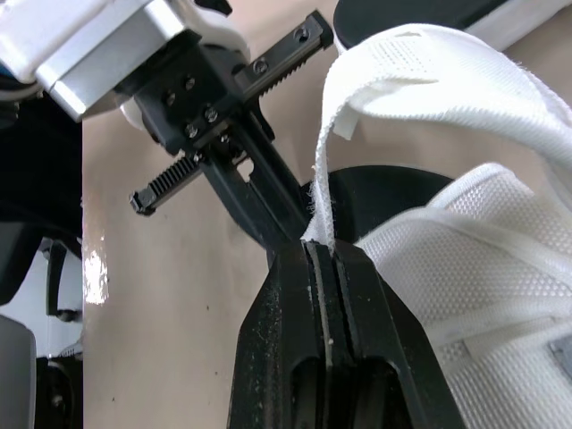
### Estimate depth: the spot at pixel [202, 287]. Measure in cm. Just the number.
21.0

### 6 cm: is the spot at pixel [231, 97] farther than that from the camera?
Yes.

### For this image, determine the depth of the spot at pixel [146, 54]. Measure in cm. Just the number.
8.8

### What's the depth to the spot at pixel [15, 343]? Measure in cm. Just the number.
25.3

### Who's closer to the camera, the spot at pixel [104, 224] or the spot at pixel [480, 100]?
spot at pixel [480, 100]

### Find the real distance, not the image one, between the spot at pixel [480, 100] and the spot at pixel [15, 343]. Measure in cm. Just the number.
32.2

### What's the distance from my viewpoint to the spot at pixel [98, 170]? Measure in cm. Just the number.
29.5

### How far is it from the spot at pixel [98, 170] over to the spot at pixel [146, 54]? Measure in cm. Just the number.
24.1

